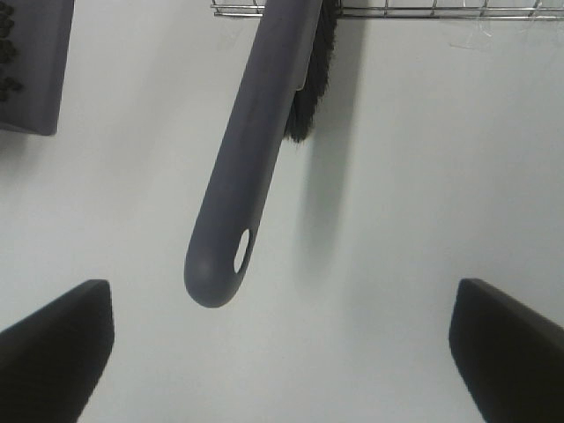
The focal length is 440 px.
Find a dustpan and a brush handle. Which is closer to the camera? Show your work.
Dustpan: at (31, 61), depth ≈ 41.4 cm
Brush handle: at (256, 142), depth ≈ 21.7 cm
Compare the depths: 21.7 < 41.4
Answer: brush handle
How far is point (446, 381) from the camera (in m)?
0.301
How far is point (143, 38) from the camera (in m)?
0.402
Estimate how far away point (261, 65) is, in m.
0.232
